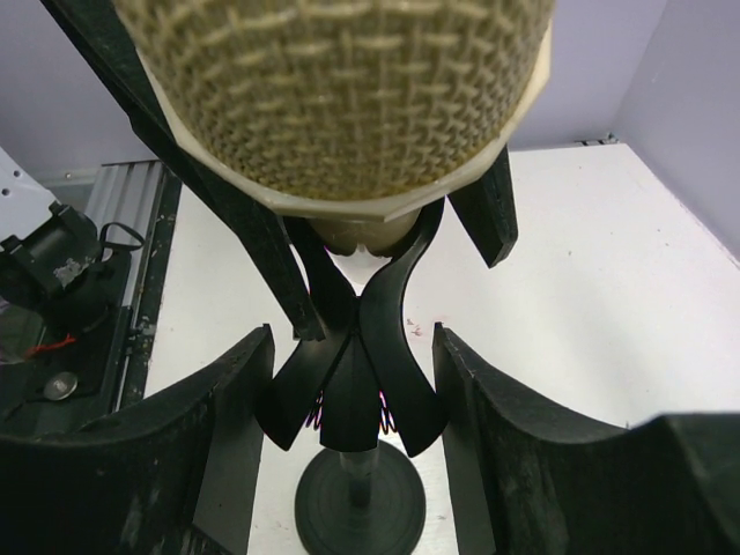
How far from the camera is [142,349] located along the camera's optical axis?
1.585 ft

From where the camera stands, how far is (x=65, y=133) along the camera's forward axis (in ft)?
2.10

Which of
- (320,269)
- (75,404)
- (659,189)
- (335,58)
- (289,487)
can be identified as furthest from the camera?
(659,189)

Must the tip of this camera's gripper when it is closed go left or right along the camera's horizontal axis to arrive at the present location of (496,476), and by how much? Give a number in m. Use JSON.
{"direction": "right", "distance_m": 0.027}

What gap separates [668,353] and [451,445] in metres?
0.47

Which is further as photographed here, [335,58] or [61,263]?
[61,263]

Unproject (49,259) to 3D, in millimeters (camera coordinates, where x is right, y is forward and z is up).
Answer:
(-287, 398, 18)

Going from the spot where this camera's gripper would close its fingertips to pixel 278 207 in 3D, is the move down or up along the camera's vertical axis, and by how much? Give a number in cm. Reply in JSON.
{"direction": "up", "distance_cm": 3.1}

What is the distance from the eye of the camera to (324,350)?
124 mm

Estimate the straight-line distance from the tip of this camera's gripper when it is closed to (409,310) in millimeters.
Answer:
372

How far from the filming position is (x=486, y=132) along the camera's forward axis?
0.07m

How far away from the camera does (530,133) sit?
30.19 inches

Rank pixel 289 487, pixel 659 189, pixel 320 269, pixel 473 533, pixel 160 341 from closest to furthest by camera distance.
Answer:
pixel 473 533
pixel 320 269
pixel 289 487
pixel 160 341
pixel 659 189

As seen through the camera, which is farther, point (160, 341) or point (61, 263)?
point (160, 341)

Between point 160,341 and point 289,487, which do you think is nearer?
point 289,487

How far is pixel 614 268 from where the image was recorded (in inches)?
22.15

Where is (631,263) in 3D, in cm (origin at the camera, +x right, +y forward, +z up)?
(32.7, 56.9, 2.1)

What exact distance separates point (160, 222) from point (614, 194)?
0.64 meters

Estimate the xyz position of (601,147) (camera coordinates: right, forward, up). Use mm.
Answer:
(373, 735, 216)

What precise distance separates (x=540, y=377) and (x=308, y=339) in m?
0.42

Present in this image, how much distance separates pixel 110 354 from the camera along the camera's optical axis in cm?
47.0

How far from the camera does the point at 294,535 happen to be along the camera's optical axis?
1.207 ft

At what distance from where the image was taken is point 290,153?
0.06 metres

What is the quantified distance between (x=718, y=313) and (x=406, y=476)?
1.356ft

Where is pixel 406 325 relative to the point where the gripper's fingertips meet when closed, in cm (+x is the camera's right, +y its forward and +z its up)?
(4.3, 35.6, -3.1)

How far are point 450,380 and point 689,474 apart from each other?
0.271 feet

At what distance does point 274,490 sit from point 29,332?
33.3 centimetres
